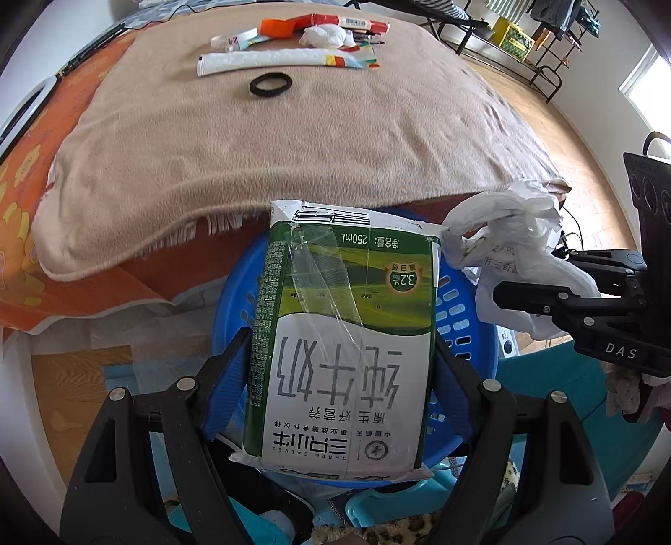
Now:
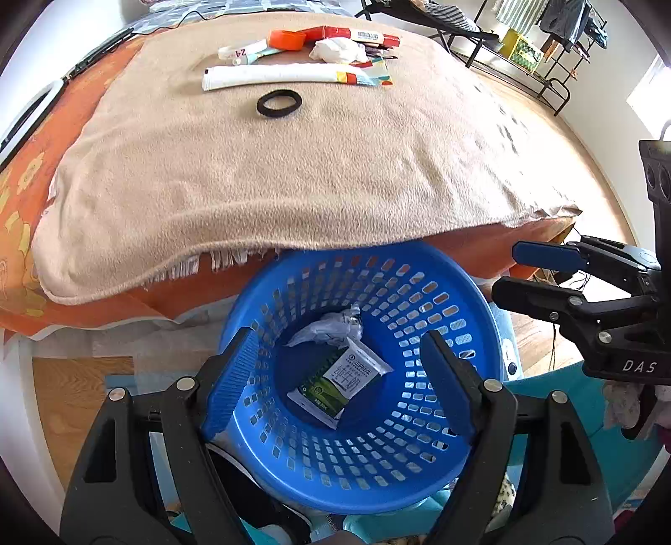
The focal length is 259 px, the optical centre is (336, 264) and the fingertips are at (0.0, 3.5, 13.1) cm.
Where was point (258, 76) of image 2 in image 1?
[250, 61]
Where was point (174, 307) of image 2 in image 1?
[170, 288]
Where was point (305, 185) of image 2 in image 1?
[297, 155]
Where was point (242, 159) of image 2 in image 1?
[236, 135]
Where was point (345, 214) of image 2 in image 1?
[334, 180]
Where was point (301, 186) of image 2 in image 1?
[293, 156]
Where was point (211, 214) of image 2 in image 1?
[208, 182]
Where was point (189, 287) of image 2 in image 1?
[185, 263]
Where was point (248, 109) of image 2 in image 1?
[241, 90]
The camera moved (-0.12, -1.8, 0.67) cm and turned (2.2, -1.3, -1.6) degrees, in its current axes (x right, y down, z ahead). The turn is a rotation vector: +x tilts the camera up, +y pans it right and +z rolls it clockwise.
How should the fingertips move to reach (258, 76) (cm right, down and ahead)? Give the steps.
Same point in image 1: (250, 61)
Lens distortion: too large to triangulate
Depth by eye ≈ 19.4 cm
Right of the camera ≈ -7.6 cm
Down from the camera ≈ -18.3 cm
From the fingertips = (right, down, depth) - fingertips = (-7.6, -18.3, 19.4) - (0.0, 3.5, 13.1) = (-7.6, -21.8, 6.3) cm
Between the fingers? no
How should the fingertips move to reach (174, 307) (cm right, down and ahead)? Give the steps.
Same point in image 1: (170, 288)
Lens distortion: too large to triangulate
Depth by eye ≈ 23.6 cm
Right of the camera ≈ -17.4 cm
Down from the camera ≈ 4.7 cm
From the fingertips = (right, down, depth) - fingertips = (-17.4, 4.7, 23.6) - (0.0, 3.5, 13.1) = (-17.4, 1.2, 10.5) cm
Between the fingers? no
